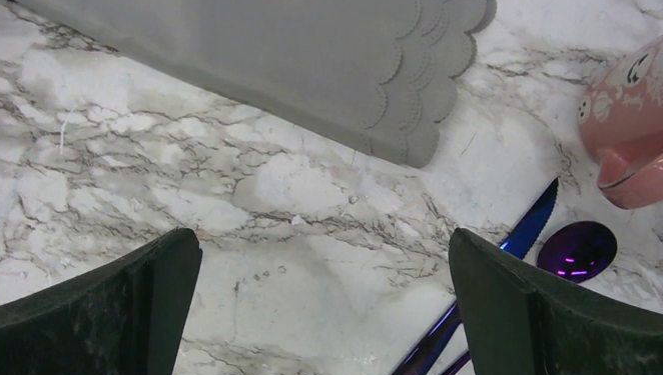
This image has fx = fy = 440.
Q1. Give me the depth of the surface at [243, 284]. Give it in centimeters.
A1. 31.8 cm.

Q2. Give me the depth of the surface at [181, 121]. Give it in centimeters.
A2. 33.0 cm.

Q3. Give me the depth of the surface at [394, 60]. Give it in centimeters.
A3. 31.2 cm.

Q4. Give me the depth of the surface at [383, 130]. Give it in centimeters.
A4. 30.4 cm.

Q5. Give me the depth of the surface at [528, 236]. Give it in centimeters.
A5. 30.5 cm.

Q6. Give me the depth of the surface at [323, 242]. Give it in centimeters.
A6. 31.7 cm.

